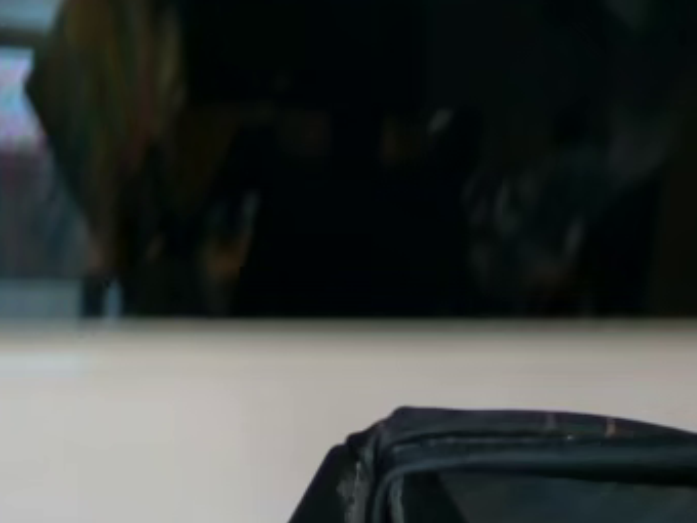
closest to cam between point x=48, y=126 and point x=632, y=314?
point x=48, y=126

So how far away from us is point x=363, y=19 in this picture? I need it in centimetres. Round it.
61

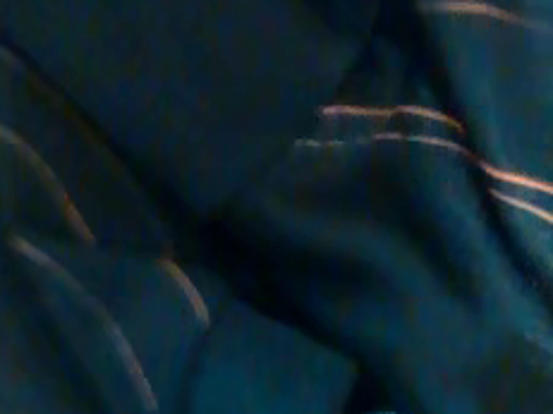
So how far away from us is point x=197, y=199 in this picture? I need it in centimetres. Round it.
10

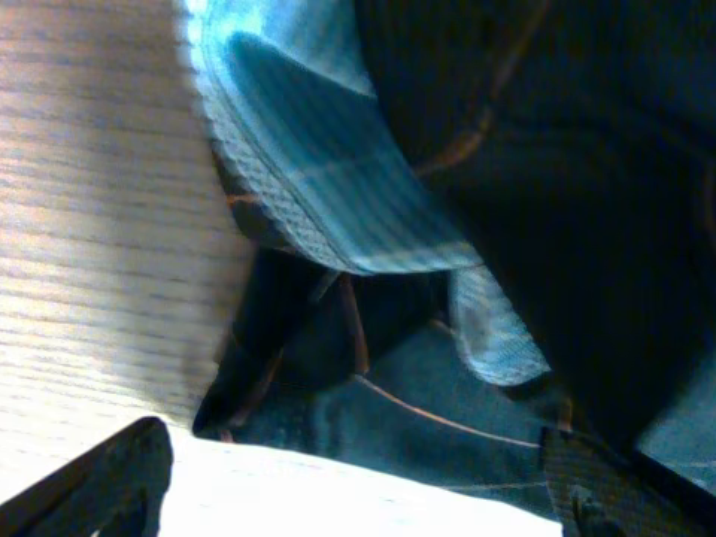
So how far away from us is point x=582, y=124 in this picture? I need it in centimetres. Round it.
7

